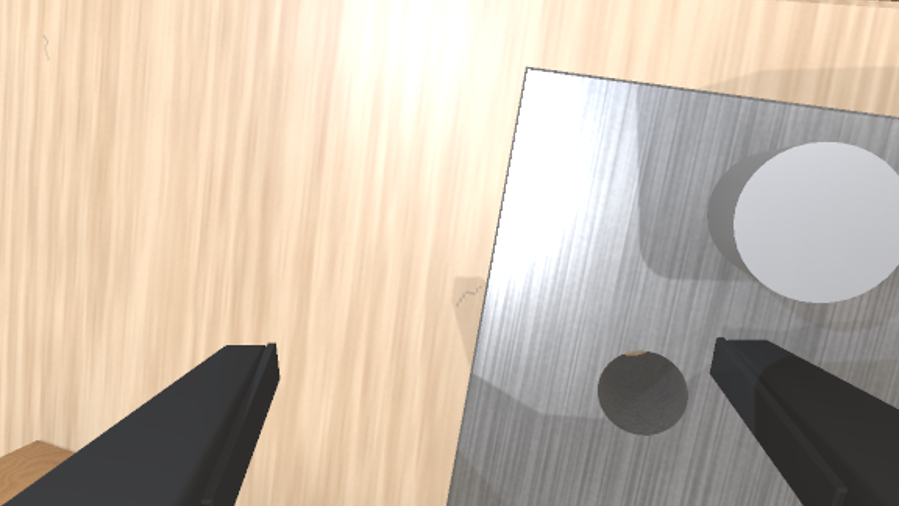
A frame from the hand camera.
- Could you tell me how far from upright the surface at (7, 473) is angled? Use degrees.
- 0°
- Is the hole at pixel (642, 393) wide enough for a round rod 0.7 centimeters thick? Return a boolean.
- true
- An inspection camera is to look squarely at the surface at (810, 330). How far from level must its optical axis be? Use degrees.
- 90°
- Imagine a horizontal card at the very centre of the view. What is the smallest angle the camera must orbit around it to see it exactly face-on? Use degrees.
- 15°
